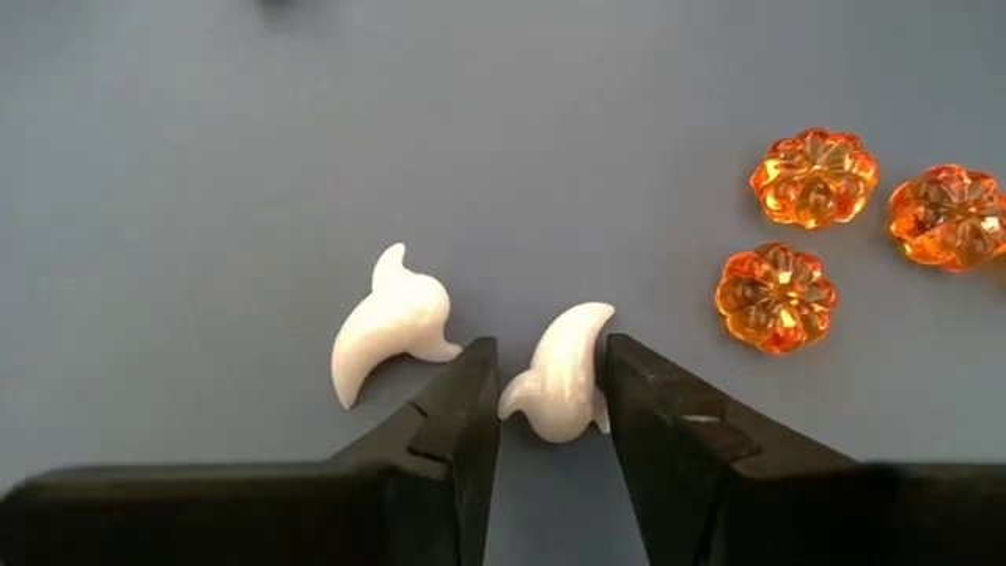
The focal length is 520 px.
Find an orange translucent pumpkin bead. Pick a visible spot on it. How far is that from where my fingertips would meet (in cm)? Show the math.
Where the fingertips would meet: pixel (549, 372), depth ≈ 10.9 cm
Orange translucent pumpkin bead: pixel (815, 175), depth ≈ 11.0 cm
Ahead = object depth − fingertip depth = 11.0 − 10.9 = 0.1 cm
Right of the fingertips ≈ 5.8 cm
Down from the fingertips ≈ -4.2 cm
Total distance = √(ahead² + right² + down²) = √(0.1² + 5.8² + (-4.2)²) = 7.2 cm
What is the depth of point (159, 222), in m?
0.119
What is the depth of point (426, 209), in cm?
11.8
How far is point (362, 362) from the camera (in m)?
0.105
